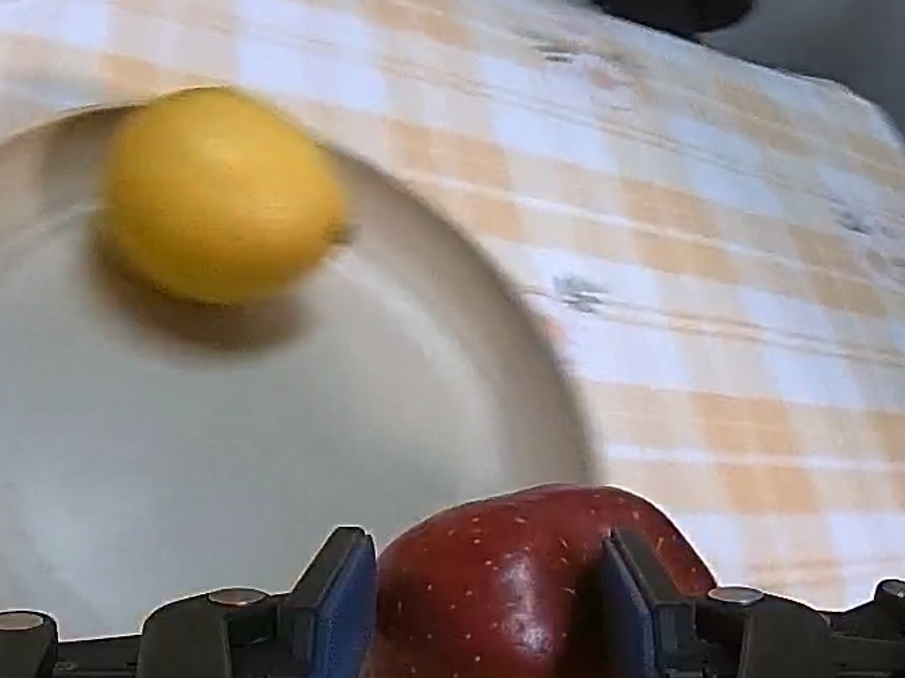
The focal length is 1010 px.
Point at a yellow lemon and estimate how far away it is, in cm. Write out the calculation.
Pixel: (220, 201)
Edges: (123, 120), (304, 272)
Apparent size = sqrt((304 - 123)**2 + (272 - 120)**2) = 236 px
Real size ~ 5.9 cm
Depth = focal length * real size / apparent size = 1010 * 5.9 / 236 = 25.2 cm
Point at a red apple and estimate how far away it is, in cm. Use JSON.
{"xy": [490, 640], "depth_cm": 14.2}
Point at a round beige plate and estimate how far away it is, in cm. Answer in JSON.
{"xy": [64, 439], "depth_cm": 22.7}
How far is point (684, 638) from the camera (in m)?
0.109
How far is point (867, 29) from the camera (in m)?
1.339
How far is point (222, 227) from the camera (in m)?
0.236
